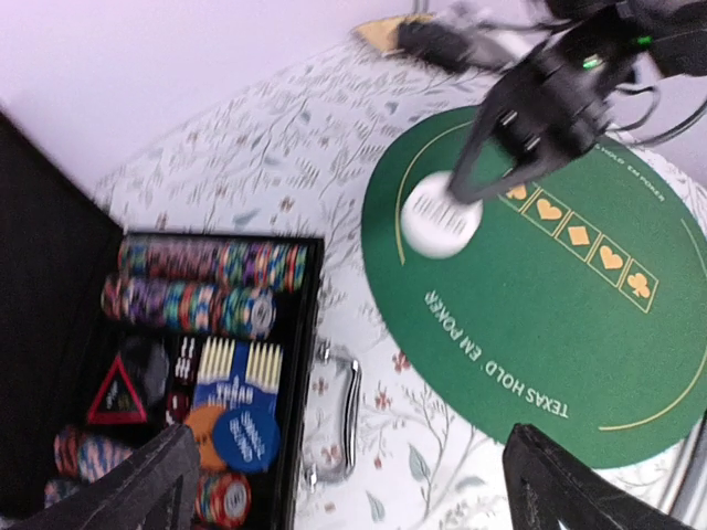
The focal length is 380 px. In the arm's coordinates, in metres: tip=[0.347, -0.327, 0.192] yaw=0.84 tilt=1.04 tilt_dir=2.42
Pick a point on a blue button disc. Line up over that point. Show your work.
Blue button disc: at (245, 434)
Spot straight below the gripper: (354, 473)
Offset right in the image ≈ -0.075 m
Offset up in the image ≈ 0.023 m
Image right, in the arm's axes = (cos(yaw), sin(yaw)) = (cos(0.84), sin(0.84)) = (0.667, 0.745)
Image up, in the arm's axes = (-sin(yaw), cos(yaw)) = (-0.745, 0.667)
Move = offset right × image right + offset up × image up = -0.075 × (0.667, 0.745) + 0.023 × (-0.745, 0.667) = (-0.067, -0.041) m
Target = tip + move = (0.347, -0.327) + (-0.067, -0.041) = (0.280, -0.368) m
Length of the move = √((-0.067)² + (-0.041)²) = 0.079 m
Already lined up (within 0.02 m)? 0.079 ≥ 0.02, so no
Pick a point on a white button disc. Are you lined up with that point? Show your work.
White button disc: at (443, 215)
Spot straight below the gripper: (354, 473)
Offset right in the image ≈ 0.055 m
Offset up in the image ≈ 0.138 m
Image right, in the arm's axes = (cos(yaw), sin(yaw)) = (cos(0.84), sin(0.84)) = (0.667, 0.745)
Image up, in the arm's axes = (-sin(yaw), cos(yaw)) = (-0.745, 0.667)
Move = offset right × image right + offset up × image up = 0.055 × (0.667, 0.745) + 0.138 × (-0.745, 0.667) = (-0.066, 0.133) m
Target = tip + move = (0.347, -0.327) + (-0.066, 0.133) = (0.281, -0.194) m
Length of the move = √((-0.066)² + 0.133²) = 0.148 m
Lined up (within 0.02 m)? 0.148 ≥ 0.02, so no
